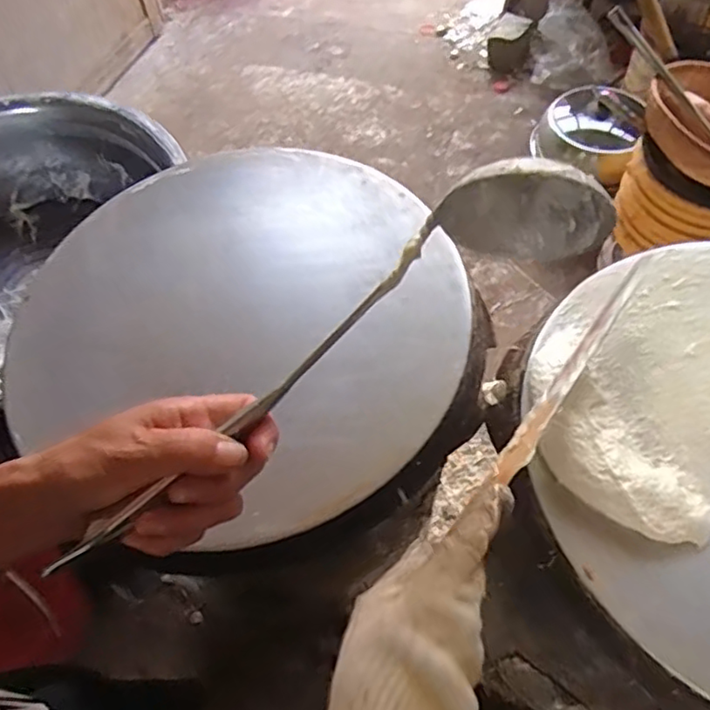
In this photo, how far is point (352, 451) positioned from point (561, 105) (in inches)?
57.80

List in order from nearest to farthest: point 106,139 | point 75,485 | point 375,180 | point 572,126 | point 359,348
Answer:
1. point 75,485
2. point 359,348
3. point 375,180
4. point 106,139
5. point 572,126

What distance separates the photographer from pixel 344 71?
2.10 meters

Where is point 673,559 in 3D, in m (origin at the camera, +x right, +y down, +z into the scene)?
(0.213, 0.137, 0.416)

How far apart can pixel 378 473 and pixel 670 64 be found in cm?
114.9

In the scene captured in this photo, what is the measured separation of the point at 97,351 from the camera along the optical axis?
539 mm

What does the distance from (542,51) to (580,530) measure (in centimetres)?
186.6

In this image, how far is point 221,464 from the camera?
304 millimetres

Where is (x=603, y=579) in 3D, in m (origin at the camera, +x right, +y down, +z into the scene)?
(0.166, 0.150, 0.416)

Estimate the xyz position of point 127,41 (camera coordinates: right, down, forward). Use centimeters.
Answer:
(-69.5, -95.9, 190.4)

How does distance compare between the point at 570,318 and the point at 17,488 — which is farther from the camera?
the point at 570,318

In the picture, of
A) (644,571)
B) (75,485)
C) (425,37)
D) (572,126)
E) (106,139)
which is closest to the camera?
(75,485)

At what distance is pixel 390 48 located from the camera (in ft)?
6.75

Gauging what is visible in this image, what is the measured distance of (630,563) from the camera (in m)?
0.42

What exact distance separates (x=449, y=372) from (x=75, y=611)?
1.02 m

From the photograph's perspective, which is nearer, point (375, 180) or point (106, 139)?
point (375, 180)

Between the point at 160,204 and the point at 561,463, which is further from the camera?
the point at 160,204

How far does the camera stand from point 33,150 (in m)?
0.98

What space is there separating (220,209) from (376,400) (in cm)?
24.0

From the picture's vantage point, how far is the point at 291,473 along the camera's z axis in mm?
454

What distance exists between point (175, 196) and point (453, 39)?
1825mm

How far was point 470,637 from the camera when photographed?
33.8 centimetres

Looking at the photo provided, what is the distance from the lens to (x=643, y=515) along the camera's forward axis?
42.0 cm
